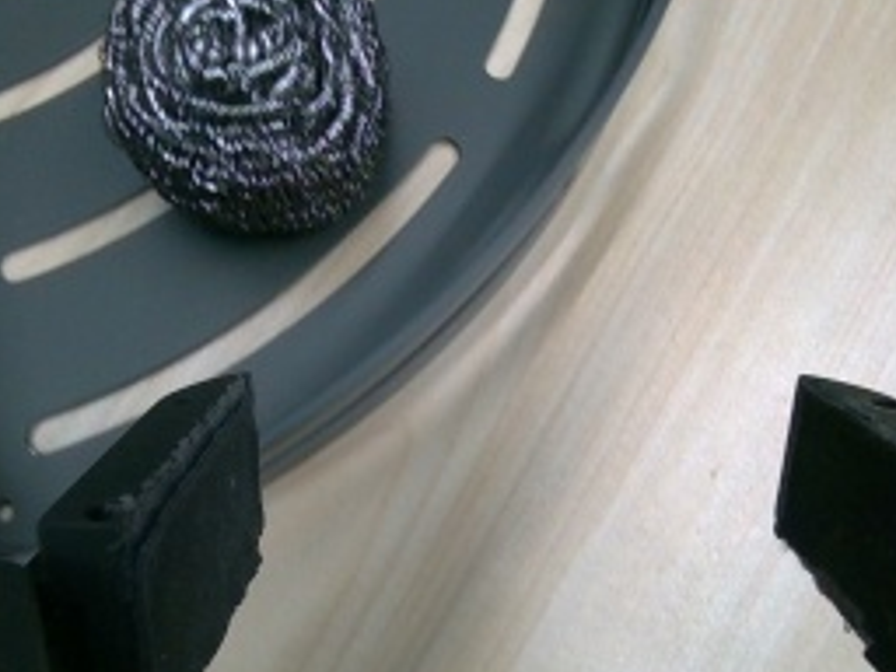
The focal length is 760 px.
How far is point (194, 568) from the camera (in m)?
0.08
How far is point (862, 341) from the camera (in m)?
0.18
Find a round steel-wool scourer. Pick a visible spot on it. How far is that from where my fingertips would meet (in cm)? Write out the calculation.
Where the fingertips would meet: at (520, 425), depth ≈ 11.4 cm
Round steel-wool scourer: at (246, 64), depth ≈ 14.2 cm
Ahead = object depth - fingertip depth = 14.2 - 11.4 = 2.8 cm
Right of the fingertips ≈ -4.9 cm
Down from the fingertips ≈ -6.6 cm
Total distance = √(ahead² + right² + down²) = √(2.8² + (-4.9)² + (-6.6)²) = 8.7 cm
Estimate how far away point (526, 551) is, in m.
0.17
